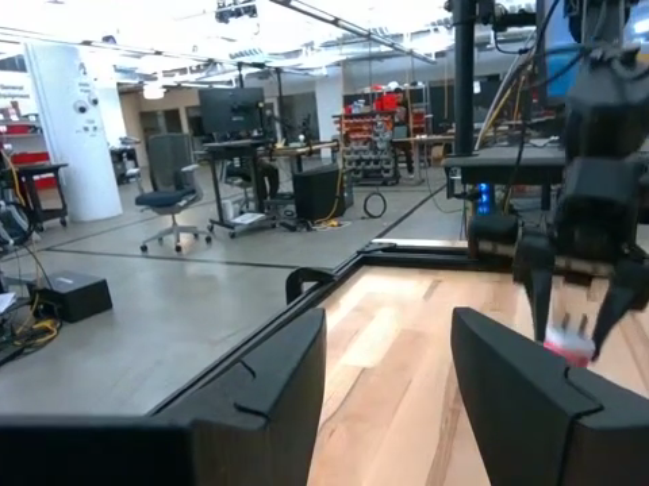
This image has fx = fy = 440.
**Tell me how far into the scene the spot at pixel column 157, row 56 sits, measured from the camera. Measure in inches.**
216.2 inches.

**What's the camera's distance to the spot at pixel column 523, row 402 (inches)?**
2.7 inches.

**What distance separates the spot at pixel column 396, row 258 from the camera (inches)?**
30.8 inches.

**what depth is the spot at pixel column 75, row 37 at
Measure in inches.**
209.9 inches.

